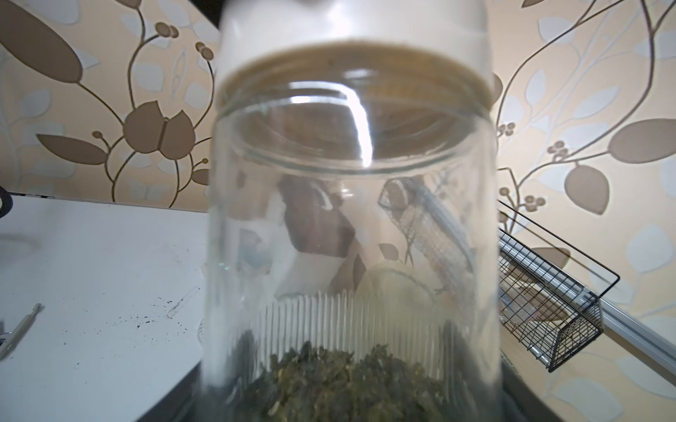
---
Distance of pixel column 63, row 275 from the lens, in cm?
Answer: 42.8 cm
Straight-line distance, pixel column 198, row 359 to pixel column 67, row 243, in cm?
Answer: 36.2 cm
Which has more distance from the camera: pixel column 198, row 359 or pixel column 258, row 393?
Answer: Pixel column 198, row 359
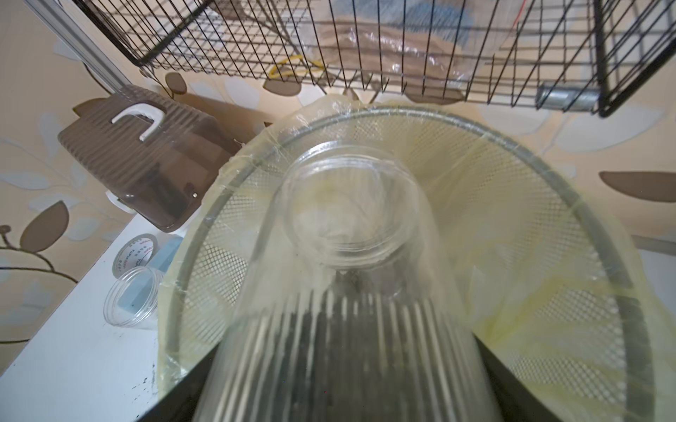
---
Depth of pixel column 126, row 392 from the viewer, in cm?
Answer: 40.4 cm
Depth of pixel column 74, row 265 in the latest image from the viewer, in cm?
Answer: 60.3 cm
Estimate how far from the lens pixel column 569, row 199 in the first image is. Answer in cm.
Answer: 44.8 cm
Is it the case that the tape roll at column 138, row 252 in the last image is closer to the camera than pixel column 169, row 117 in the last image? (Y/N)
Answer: N
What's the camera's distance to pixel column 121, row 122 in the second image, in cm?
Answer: 45.1 cm
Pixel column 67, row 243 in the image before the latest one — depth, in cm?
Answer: 48.3 cm
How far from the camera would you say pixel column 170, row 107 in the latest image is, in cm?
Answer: 43.7 cm
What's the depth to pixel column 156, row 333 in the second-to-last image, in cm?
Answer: 42.3 cm
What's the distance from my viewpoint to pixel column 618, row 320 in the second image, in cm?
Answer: 11.1 cm
